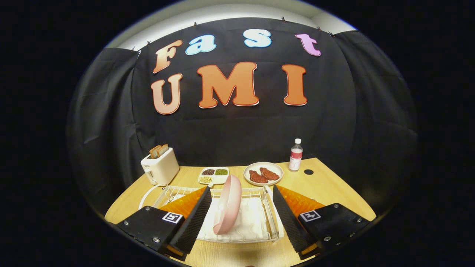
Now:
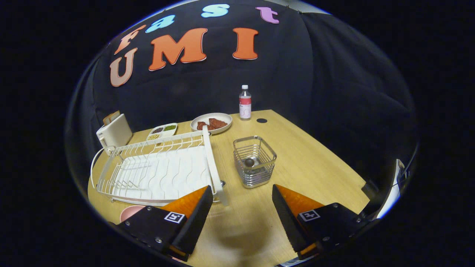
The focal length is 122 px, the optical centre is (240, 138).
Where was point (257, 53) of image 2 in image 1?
[306, 97]
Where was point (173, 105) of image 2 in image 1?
[224, 147]
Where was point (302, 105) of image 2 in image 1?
[343, 149]
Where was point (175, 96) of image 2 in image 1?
[227, 139]
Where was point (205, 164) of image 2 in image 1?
[261, 216]
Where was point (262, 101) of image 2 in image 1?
[309, 150]
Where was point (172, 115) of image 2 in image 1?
[221, 157]
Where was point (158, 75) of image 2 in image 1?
[208, 113]
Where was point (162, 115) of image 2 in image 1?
[211, 155]
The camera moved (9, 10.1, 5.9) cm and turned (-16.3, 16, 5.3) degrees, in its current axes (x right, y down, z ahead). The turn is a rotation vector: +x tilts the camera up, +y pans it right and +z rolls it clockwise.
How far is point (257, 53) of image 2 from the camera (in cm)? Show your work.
Same point in image 1: (306, 97)
Lens distortion: too large to triangulate
Estimated depth ≈ 53.4 cm
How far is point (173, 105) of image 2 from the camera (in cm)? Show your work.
Same point in image 1: (224, 147)
Lens distortion: too large to triangulate
Estimated depth ≈ 60.1 cm
